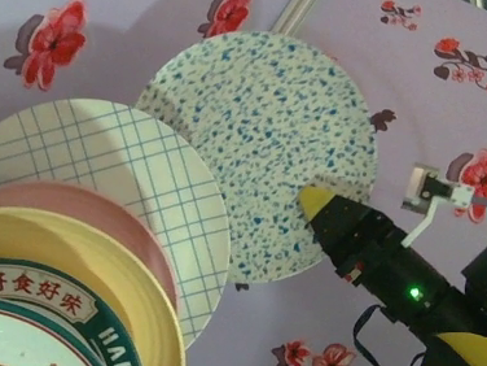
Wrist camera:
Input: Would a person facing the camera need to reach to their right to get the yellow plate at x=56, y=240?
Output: yes
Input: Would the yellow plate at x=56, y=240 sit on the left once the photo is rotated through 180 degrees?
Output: no
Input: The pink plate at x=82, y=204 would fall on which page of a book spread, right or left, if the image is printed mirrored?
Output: right
